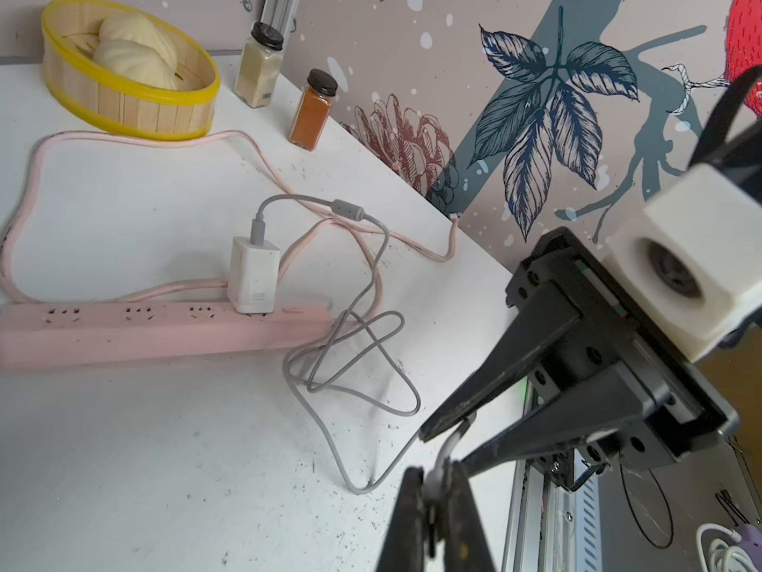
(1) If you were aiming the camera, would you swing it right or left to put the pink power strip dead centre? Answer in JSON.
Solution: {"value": "left"}
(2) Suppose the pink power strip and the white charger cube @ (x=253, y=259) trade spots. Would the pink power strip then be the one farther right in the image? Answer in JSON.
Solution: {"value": "yes"}
